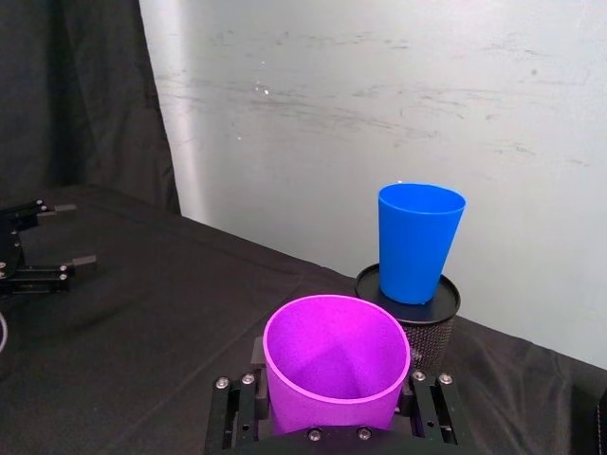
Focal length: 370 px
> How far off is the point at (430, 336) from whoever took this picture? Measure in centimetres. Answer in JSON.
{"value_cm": 27.5}
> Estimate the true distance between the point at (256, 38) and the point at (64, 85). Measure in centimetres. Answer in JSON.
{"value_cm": 40.1}
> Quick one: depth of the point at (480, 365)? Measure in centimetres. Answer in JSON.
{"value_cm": 35.7}
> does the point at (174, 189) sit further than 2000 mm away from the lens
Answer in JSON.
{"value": false}
